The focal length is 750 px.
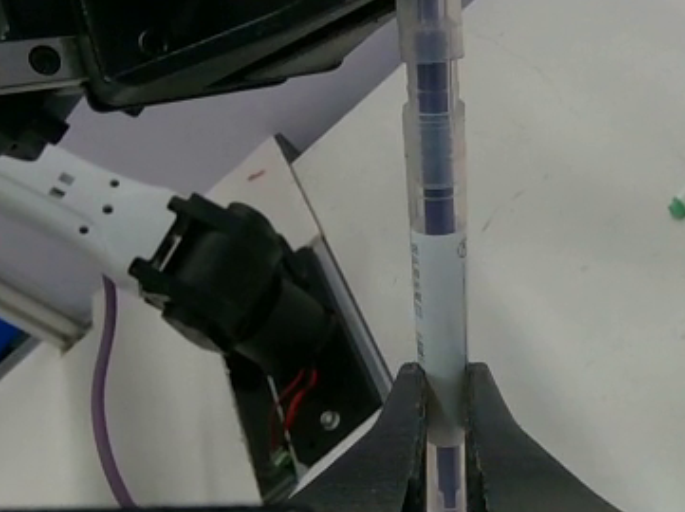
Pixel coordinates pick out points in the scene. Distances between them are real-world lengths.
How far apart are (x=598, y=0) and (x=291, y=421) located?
414 millimetres

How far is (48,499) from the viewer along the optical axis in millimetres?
706

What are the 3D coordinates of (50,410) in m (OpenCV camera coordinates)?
(-0.290, 0.156, 0.794)

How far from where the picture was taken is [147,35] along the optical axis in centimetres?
15.6

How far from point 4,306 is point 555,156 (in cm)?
57.1

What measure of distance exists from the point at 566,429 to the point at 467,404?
30.6cm

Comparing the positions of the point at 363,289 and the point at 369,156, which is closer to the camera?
the point at 363,289

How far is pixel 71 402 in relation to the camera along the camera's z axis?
0.77 meters

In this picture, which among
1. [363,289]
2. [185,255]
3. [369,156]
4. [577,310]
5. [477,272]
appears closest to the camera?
[577,310]

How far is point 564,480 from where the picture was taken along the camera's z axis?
0.284ft

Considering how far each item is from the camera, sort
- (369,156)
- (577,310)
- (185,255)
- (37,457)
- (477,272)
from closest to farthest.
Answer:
(577,310) < (185,255) < (477,272) < (369,156) < (37,457)

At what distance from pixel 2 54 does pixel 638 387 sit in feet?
1.12

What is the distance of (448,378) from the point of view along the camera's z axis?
0.13 metres

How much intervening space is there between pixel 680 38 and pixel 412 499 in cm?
51.9

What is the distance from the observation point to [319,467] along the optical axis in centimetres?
49.9

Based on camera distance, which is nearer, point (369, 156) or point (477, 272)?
point (477, 272)

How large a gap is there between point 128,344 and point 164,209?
317 mm

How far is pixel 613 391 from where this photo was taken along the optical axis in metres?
0.40

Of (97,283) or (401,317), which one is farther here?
(97,283)

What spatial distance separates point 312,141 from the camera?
32.03 inches

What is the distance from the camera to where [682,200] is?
1.391 ft

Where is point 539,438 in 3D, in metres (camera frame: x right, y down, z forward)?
(0.112, 0.105, 0.413)

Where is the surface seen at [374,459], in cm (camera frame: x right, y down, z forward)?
(0.4, 2.6, 9.7)
